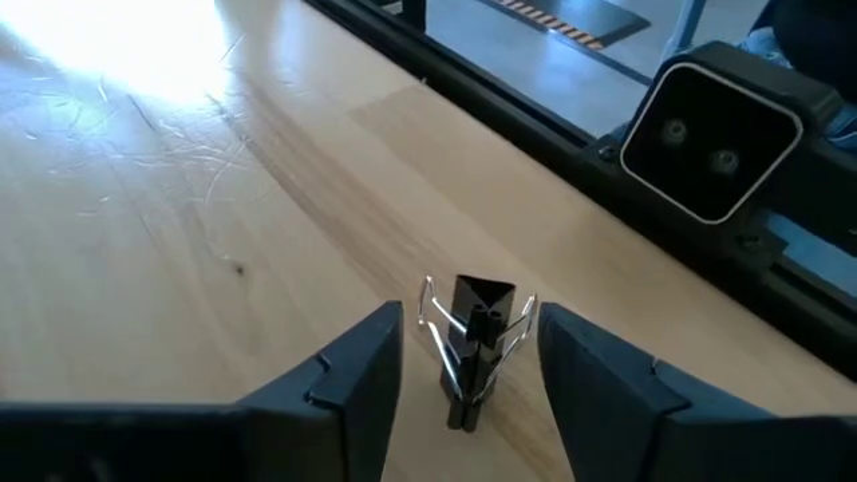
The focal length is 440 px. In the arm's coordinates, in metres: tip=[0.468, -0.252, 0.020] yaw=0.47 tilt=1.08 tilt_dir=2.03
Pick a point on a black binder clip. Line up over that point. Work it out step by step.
Black binder clip: at (474, 348)
Where the gripper would land: (472, 321)
Gap right in the image ≈ -0.001 m
Gap up in the image ≈ -0.010 m
Image right, in the arm's axes = (cos(yaw), sin(yaw)) = (cos(0.47), sin(0.47)) = (0.892, 0.453)
Image up, in the arm's axes = (-sin(yaw), cos(yaw)) = (-0.453, 0.892)
Move = gap right · image right + gap up · image up = -0.001 · (0.892, 0.453) + (-0.010) · (-0.453, 0.892) = (0.004, -0.009) m
Goal = tip + move = (0.468, -0.252) + (0.004, -0.009) = (0.472, -0.261) m
Length of the move = √(0.004² + (-0.009)²) = 0.010 m
Already lined up (within 0.02 m)? 0.010 < 0.02, so yes
